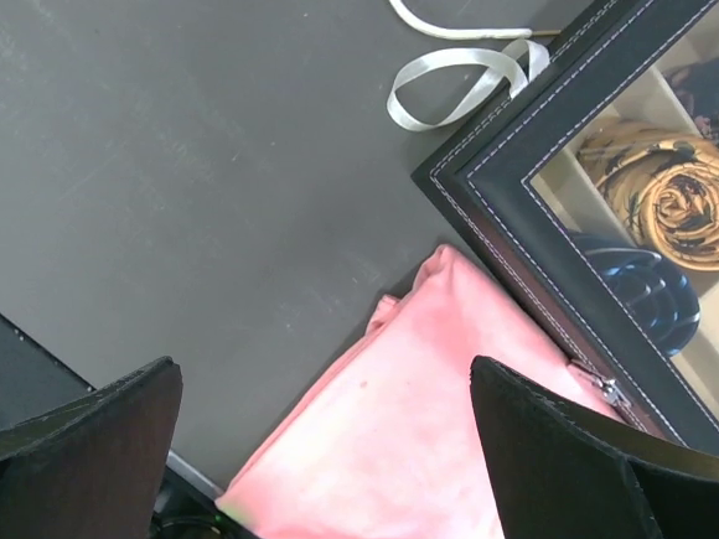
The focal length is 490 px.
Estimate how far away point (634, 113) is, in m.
0.278
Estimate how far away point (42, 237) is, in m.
0.286
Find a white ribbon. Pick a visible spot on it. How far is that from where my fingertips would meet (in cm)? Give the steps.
Where the fingertips would meet: pixel (324, 367), depth ≈ 14.9 cm
White ribbon: pixel (501, 65), depth ≈ 27.1 cm
Ahead = object depth - fingertip depth = 27.1 - 14.9 = 12.2 cm
Right of the fingertips ≈ 9.6 cm
Down from the fingertips ≈ -15.3 cm
Total distance = sqrt(ahead^2 + right^2 + down^2) = sqrt(12.2^2 + 9.6^2 + (-15.3)^2) = 21.8 cm
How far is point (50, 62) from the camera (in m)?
0.266
